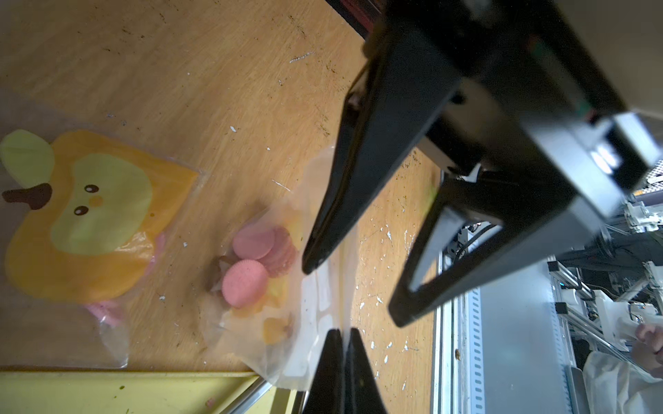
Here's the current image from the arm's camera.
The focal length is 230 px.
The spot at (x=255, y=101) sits 12.2 inches from the camera.
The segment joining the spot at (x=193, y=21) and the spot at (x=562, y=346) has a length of 41.5 inches.
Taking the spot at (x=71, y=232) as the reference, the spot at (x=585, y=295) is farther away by 25.7 inches.
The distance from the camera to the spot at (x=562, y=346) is 25.5 inches.
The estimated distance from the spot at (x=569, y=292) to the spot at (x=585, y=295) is 5.4 inches.
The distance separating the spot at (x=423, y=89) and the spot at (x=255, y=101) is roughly 11.9 inches.
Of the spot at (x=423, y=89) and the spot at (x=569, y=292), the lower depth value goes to the spot at (x=423, y=89).
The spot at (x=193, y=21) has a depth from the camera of 11.4 inches.
